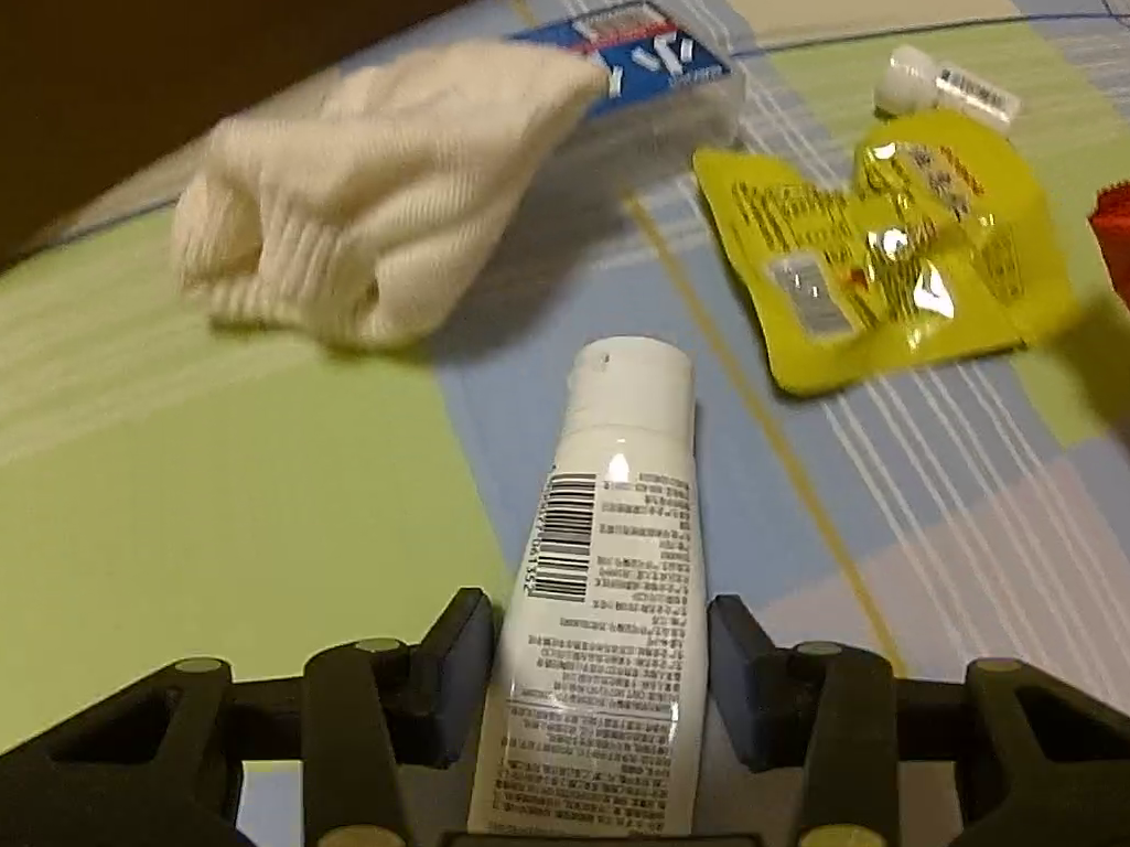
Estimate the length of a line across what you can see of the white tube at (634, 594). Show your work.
True size ≈ 3.4 cm
Edges: (517, 579), (703, 603)
Size in the image = sqrt((703 - 517)^2 + (603 - 579)^2) = 188 px
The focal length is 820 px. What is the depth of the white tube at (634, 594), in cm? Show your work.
Depth = focal length * true size / size in the image = 820 * 3.4 / 188 = 14.8 cm
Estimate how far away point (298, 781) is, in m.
0.148
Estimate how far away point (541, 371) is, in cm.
20.2
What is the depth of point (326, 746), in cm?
7.7
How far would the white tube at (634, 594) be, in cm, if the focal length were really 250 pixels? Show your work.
Depth = focal length * true size / size in the image = 250 * 3.4 / 188 = 4.5 cm
